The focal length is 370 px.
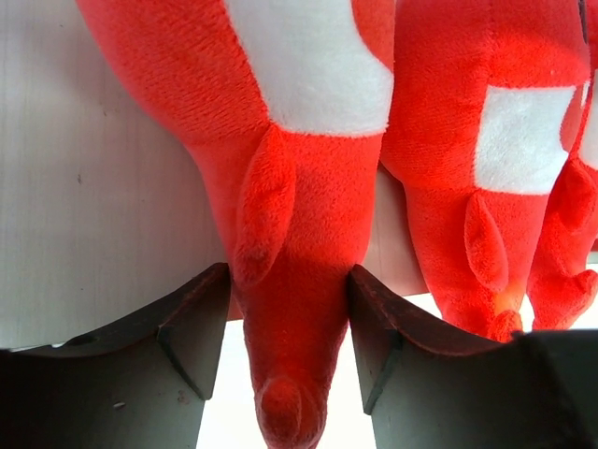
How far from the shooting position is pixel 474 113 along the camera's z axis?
5.43 inches

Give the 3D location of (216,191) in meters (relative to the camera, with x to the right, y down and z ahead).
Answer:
(-0.028, -0.012, 0.118)

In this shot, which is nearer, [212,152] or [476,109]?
[212,152]

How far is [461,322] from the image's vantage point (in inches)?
7.04

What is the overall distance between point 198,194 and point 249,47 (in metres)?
0.08

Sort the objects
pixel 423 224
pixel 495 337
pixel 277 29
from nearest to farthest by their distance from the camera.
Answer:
pixel 277 29
pixel 495 337
pixel 423 224

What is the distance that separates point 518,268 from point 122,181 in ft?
0.59

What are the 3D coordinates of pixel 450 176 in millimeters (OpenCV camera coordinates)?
(65, -23, 160)

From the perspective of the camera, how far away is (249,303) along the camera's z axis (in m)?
0.12

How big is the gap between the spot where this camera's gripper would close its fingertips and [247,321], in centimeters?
3.0

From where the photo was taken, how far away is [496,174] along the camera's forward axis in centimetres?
15.6

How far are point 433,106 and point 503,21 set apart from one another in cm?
3.5

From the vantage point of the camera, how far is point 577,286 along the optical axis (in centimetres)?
20.5

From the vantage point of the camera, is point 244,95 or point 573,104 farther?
point 573,104

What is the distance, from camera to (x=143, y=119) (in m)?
0.14

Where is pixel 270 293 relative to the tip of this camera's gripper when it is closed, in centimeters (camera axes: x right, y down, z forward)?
(-0.4, 0.5, -2.9)

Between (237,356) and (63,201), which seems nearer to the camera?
(63,201)

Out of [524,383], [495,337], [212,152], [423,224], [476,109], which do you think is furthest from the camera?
[423,224]

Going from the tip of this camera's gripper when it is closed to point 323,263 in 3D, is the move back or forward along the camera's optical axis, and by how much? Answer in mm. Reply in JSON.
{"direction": "back", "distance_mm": 27}

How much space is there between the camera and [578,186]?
214 mm

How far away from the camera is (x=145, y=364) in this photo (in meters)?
0.07

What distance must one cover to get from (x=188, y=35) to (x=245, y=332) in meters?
0.09

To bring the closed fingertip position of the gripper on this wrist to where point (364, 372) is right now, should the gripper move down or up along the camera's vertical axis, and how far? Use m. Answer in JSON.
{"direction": "down", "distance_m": 0.026}

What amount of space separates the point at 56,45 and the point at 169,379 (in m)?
0.13

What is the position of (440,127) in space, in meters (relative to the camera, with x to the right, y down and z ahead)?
(0.056, -0.041, 0.148)

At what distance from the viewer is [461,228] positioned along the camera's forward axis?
170mm

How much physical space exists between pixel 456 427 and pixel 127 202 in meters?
0.13
